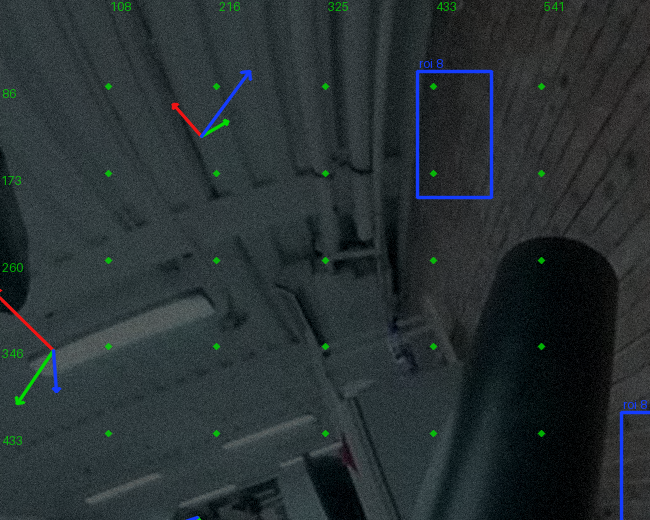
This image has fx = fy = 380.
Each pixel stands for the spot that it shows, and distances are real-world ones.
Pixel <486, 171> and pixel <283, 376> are 3.31 m apart.
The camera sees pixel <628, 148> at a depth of 0.50 m.
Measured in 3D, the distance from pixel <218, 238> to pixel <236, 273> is 0.60 m.
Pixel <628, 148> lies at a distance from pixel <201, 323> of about 2.85 m.
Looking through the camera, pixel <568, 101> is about 0.64 m away.
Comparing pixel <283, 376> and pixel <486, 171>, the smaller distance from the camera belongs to pixel <486, 171>.
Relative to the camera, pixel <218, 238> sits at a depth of 2.01 m.
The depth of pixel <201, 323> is 2.91 m.
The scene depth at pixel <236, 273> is 2.57 m.
